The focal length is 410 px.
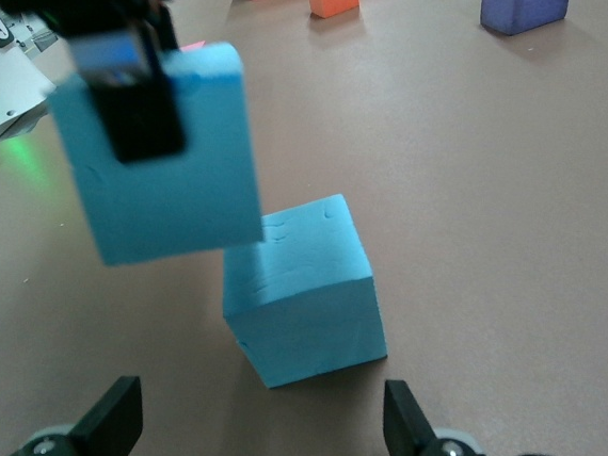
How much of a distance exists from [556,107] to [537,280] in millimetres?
181

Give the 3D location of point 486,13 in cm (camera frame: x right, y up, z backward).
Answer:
(20.2, 23.7, -46.3)

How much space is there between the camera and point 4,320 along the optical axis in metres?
0.291

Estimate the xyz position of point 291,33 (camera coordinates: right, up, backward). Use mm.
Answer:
(-19, 293, -626)

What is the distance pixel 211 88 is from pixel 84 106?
0.034 meters

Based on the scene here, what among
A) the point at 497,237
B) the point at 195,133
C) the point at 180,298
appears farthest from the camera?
the point at 180,298

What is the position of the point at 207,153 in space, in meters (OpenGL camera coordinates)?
(-0.029, 0.022, -0.123)

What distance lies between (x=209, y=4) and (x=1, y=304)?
33.17 inches

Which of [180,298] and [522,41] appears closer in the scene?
[180,298]

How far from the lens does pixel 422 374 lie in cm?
19.1

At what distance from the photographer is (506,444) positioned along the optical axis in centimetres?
16.2

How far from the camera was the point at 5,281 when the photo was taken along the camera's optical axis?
326mm

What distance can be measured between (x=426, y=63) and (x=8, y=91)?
0.582m

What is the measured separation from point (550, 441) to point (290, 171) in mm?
253

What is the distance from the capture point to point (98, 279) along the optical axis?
0.300 metres

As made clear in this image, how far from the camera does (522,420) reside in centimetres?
16.7

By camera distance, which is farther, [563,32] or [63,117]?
[563,32]

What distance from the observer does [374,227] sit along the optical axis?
27.2 centimetres

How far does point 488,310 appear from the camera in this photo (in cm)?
20.8

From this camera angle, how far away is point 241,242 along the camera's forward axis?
5.59 inches

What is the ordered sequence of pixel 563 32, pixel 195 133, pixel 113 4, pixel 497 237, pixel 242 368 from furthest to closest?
pixel 563 32, pixel 497 237, pixel 242 368, pixel 195 133, pixel 113 4

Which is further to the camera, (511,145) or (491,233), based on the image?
(511,145)

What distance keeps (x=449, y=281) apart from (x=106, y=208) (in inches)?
6.94
